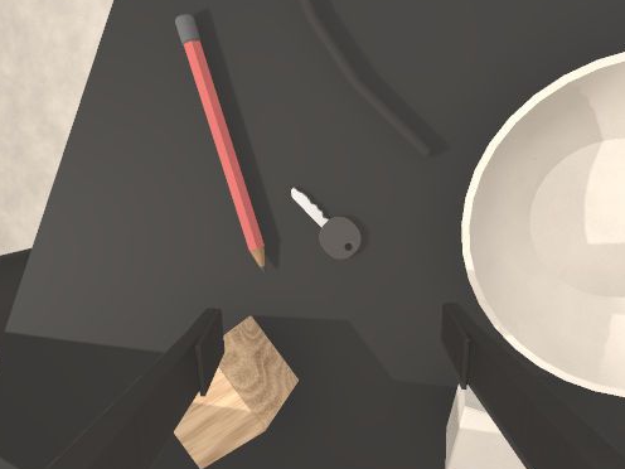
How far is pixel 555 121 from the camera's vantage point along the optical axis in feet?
0.54

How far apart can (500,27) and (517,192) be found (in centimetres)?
7.2

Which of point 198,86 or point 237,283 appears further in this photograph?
point 237,283

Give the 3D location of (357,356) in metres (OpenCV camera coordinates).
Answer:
(0.024, 0.065, 0.229)

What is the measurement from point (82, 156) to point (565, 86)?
0.26 metres

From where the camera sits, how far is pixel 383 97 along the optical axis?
0.654ft

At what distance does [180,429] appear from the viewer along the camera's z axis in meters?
0.22

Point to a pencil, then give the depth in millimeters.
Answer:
[221,135], 220 millimeters

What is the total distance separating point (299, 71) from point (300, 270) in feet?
0.34

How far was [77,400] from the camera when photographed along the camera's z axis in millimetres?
301

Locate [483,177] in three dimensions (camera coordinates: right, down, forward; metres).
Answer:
(0.067, -0.022, 0.162)

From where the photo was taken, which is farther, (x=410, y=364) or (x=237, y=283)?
(x=237, y=283)

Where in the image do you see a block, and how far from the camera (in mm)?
[237,396], 202 mm

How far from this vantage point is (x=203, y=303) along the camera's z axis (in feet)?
0.83

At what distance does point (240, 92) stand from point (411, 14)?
92mm

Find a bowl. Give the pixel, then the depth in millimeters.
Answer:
(616, 225), 175 millimeters

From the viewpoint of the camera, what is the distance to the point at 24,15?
39.71 inches

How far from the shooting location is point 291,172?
0.22 meters

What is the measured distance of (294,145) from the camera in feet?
0.71

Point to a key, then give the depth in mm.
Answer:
(332,228), 217 mm
